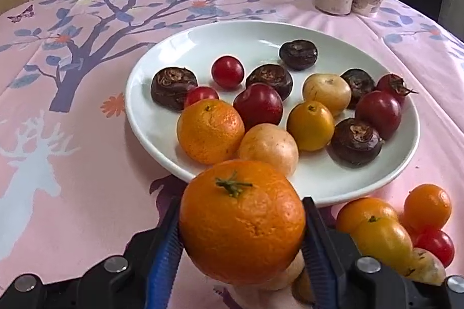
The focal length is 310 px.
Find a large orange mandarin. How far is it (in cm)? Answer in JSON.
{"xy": [241, 219], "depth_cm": 9.1}
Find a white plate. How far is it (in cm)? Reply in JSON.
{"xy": [255, 41], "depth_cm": 35.5}
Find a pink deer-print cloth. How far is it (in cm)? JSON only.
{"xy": [22, 169], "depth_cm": 20.8}
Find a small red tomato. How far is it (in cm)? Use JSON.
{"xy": [226, 71], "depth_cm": 28.2}
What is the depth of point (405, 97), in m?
0.259
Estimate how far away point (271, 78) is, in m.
0.279
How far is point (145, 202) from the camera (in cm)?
20.6
